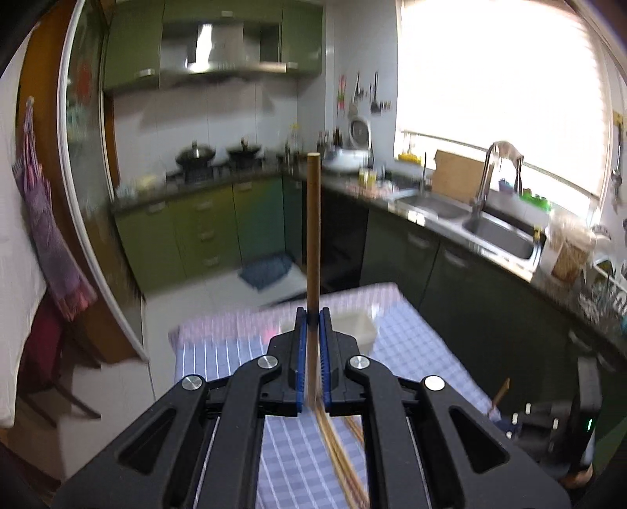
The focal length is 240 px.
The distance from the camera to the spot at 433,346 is 48.3 cm.
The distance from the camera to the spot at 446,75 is 97.6 cm.
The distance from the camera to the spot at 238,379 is 6.9 cm.
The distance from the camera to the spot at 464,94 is 94.7 cm.
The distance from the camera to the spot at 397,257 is 106.7 cm.
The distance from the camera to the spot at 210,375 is 41.9 cm.
